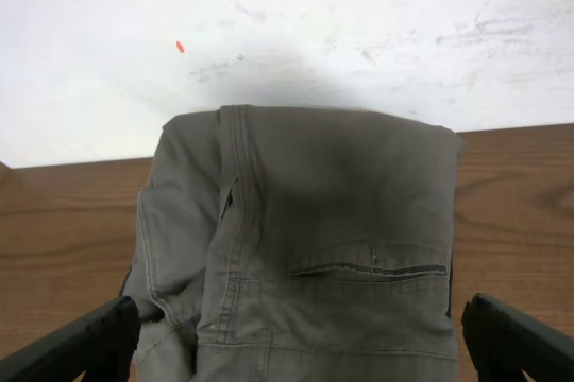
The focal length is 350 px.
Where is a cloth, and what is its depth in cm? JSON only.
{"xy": [286, 285], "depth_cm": 27.9}
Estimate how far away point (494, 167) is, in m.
0.405
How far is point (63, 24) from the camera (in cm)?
31.1
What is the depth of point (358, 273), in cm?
27.8
